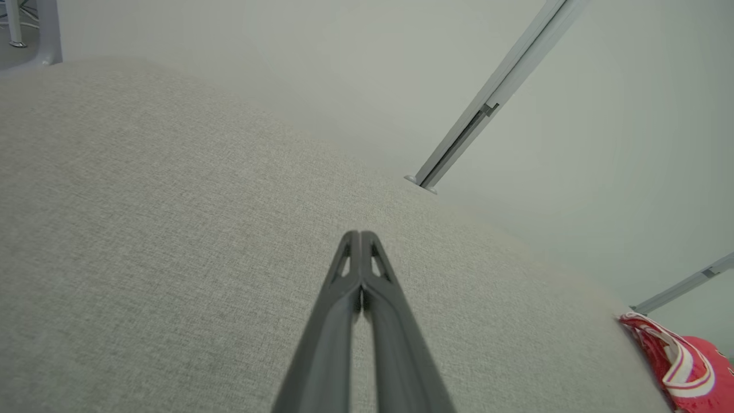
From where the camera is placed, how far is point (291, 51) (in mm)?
639

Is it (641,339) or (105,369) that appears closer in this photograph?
(105,369)

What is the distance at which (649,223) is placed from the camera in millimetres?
838

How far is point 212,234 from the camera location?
0.201m

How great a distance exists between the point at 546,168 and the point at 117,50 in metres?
1.124

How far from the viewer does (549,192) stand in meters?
0.806

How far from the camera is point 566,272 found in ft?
1.685

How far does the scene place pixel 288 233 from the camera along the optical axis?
235 mm

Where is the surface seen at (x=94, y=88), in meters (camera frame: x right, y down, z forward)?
(-0.273, -0.128, 0.258)

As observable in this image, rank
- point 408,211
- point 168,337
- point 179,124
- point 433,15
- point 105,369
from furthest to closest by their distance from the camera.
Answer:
point 433,15
point 408,211
point 179,124
point 168,337
point 105,369

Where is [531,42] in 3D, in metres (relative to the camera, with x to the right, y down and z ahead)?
(0.354, -0.389, 0.603)

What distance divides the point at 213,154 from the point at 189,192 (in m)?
0.061

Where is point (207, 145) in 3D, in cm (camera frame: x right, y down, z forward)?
(-15.9, -7.1, 26.8)

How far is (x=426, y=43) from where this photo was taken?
0.616m

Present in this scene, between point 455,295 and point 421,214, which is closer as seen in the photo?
point 455,295

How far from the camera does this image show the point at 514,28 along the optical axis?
58.9cm

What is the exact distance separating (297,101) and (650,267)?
126.8 cm

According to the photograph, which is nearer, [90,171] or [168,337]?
[168,337]

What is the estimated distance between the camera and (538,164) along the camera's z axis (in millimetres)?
759

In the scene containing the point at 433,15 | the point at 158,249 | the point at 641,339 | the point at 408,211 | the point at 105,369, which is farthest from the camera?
the point at 433,15

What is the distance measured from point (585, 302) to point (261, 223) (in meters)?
0.522

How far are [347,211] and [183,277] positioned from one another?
0.535ft

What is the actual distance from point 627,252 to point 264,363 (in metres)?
1.184
